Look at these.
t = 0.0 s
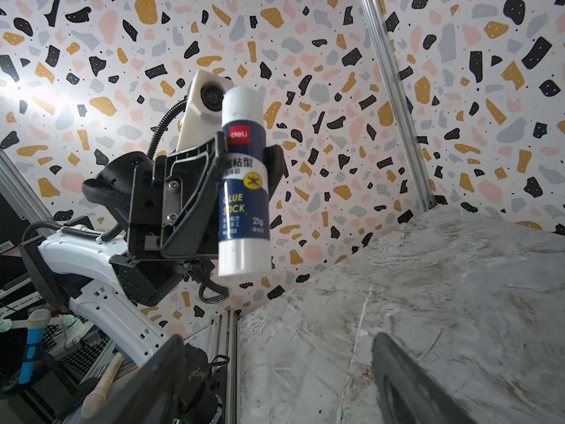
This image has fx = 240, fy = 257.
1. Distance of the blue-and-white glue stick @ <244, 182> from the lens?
about 11.2 cm
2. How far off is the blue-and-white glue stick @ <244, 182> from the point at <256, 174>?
about 0.7 cm
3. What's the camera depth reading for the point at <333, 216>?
about 78.1 cm
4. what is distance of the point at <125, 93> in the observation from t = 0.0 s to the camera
about 62.5 cm
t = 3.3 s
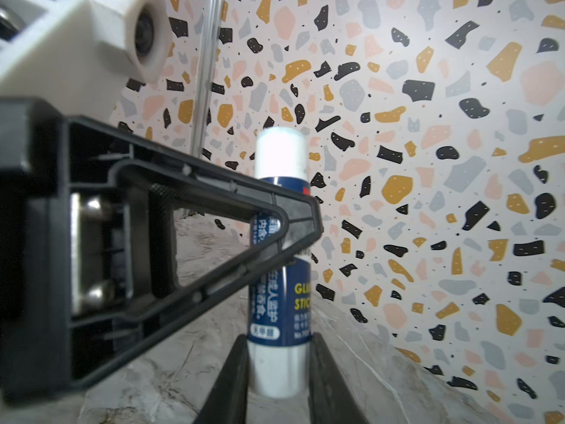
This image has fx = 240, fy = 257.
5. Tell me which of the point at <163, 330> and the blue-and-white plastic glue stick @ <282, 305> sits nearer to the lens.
the point at <163, 330>
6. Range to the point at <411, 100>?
about 48.5 cm
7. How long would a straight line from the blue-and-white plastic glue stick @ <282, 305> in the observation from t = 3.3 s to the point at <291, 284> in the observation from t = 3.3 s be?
about 0.7 cm
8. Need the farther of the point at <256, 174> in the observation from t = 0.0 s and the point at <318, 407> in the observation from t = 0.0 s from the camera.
the point at <318, 407> in the observation from t = 0.0 s
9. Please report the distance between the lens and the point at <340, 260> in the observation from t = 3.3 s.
about 63.5 cm
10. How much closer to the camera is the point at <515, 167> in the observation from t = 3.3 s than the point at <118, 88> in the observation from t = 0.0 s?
18.7 cm
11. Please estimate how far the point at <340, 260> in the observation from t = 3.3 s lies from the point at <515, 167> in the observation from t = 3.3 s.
about 38.5 cm
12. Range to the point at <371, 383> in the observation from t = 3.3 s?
about 48.5 cm
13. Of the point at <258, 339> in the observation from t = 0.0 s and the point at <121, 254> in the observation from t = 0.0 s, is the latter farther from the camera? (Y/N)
N
